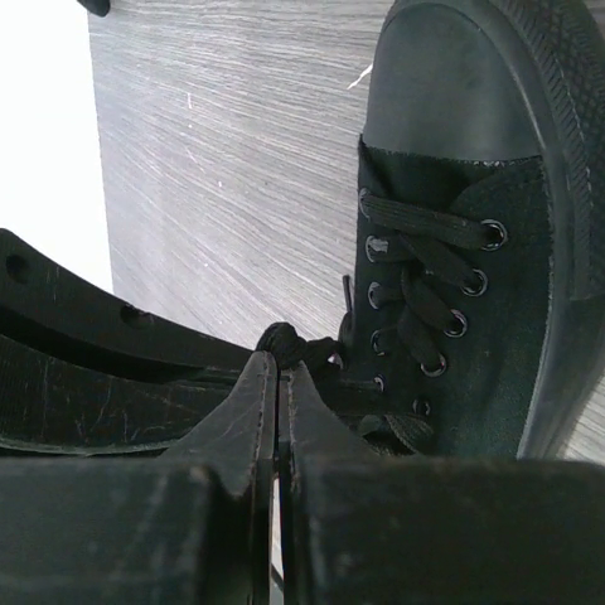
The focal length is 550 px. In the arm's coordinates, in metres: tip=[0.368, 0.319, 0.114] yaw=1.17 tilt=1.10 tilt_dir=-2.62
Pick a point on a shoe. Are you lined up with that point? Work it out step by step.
Shoe: pixel (497, 265)
Going straight down, the gripper lands at: (279, 365)
Error right in the image ~ 0.020 m
Error up in the image ~ 0.025 m
Image right, in the arm's axes = (cos(yaw), sin(yaw)) = (cos(1.17), sin(1.17)) = (0.390, 0.921)
Image up, in the arm's axes = (-sin(yaw), cos(yaw)) = (-0.921, 0.390)
Move = error right * image right + error up * image up = 0.020 * (0.390, 0.921) + 0.025 * (-0.921, 0.390) = (-0.015, 0.028) m
Target = tip + move = (0.368, 0.319) + (-0.015, 0.028) = (0.353, 0.347) m
Length of the move = sqrt((-0.015)**2 + 0.028**2) = 0.032 m
Lined up (within 0.02 m)? 0.032 >= 0.02, so no
